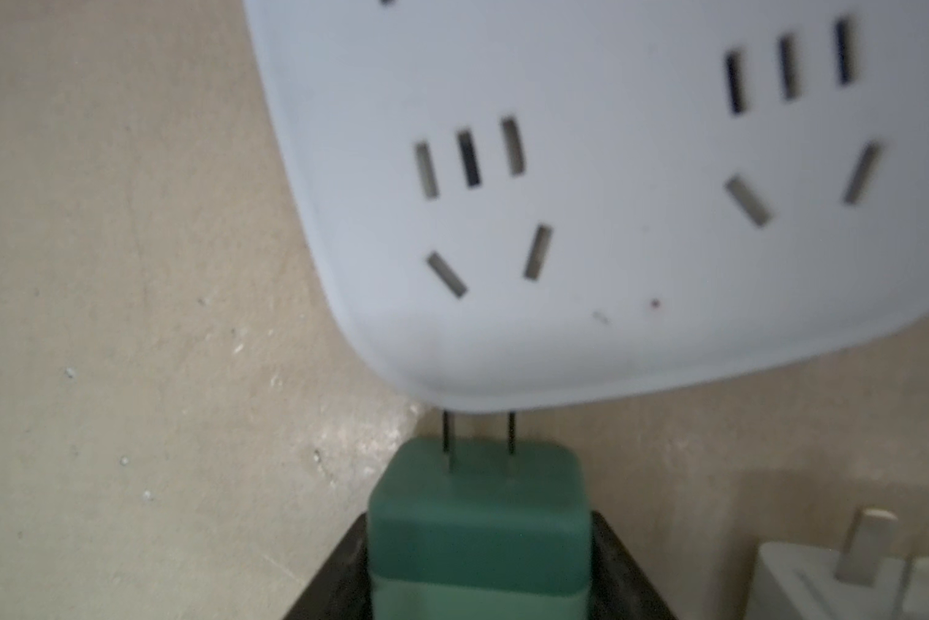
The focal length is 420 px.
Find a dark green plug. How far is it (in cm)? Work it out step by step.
Pixel: (478, 554)
Edges: (367, 546), (591, 546)
Apparent size = 591 - 367 = 224 px
Physical size ≈ 4.0 cm
Distance = focal length × physical size / apparent size = 420 × 4.0 / 224 = 7.5 cm
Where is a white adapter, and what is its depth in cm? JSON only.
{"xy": [852, 614], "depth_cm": 7.6}
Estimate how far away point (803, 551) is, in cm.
9.0
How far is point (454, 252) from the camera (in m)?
0.060
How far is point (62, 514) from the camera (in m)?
0.118
